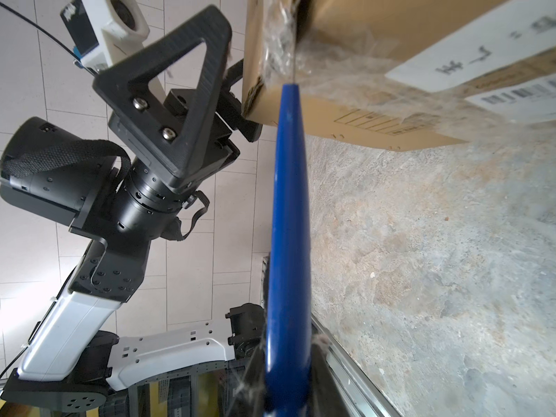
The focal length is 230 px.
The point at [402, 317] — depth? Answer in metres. 0.25 metres.
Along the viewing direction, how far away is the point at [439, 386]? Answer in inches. 8 inches.
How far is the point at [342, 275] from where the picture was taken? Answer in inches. 14 inches.
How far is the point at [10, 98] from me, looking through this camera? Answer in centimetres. 56 centimetres.
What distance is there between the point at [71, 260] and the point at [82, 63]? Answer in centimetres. 63 centimetres.
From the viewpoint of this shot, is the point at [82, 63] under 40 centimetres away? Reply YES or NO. YES.
